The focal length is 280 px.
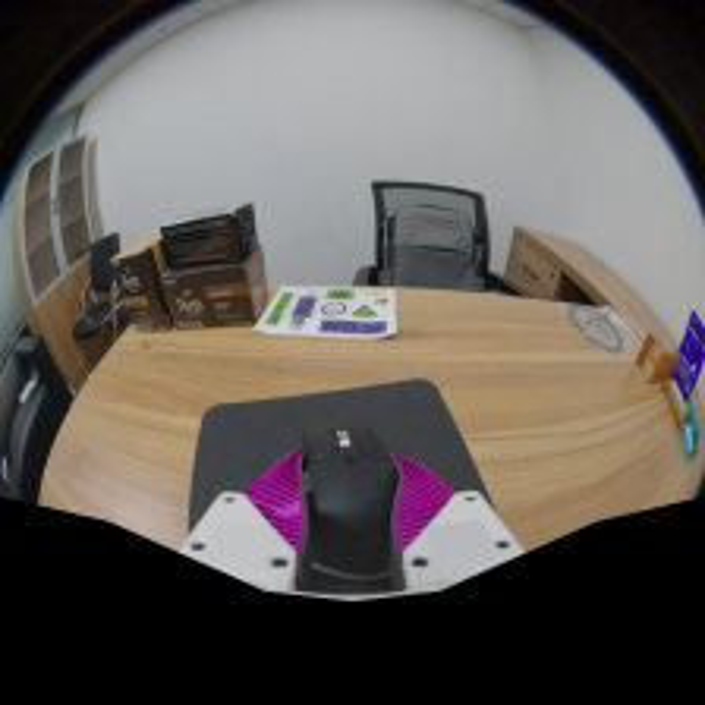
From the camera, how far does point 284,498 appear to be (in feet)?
0.317

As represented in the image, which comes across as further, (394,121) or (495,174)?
(495,174)

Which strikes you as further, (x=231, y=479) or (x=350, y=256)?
(x=350, y=256)

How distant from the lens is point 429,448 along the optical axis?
0.778 feet

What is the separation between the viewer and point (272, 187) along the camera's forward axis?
1276mm

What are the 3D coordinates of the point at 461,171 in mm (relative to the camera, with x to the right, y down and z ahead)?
(585, -973, 1167)

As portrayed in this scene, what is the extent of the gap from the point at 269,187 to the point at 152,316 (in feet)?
4.104

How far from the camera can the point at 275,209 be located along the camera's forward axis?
4.467 ft

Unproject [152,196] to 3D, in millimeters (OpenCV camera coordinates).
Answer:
(-1333, -1029, 1216)

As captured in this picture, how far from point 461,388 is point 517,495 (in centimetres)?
14.1

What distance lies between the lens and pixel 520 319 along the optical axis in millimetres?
410

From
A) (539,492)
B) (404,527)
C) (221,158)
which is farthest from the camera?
(221,158)

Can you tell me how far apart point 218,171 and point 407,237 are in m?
1.240

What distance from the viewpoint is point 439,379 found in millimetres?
309

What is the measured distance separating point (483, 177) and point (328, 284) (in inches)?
44.75

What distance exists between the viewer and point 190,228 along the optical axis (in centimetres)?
29.7

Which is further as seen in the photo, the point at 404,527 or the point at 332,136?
the point at 332,136

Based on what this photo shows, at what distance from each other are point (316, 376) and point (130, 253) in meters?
0.348

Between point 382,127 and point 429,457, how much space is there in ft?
4.895

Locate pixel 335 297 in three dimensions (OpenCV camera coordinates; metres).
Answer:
(-0.029, -0.090, 0.452)

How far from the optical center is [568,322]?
410mm

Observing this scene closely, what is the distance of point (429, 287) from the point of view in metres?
0.783

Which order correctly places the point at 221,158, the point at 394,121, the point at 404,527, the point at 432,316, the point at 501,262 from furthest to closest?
the point at 501,262 > the point at 221,158 > the point at 394,121 > the point at 432,316 > the point at 404,527
